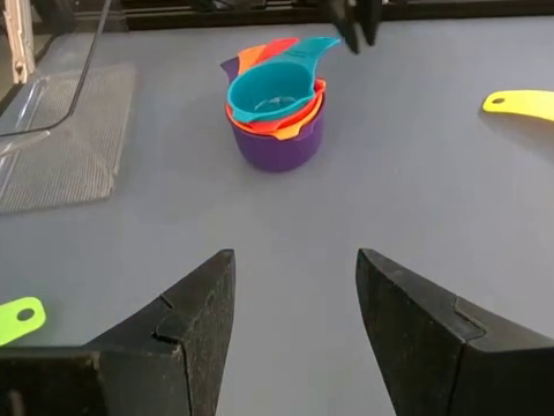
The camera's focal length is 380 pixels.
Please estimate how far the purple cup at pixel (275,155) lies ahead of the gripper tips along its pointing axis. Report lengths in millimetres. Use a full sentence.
The fingertips would draw level with the purple cup at pixel (275,155) after a forward move of 217 millimetres.
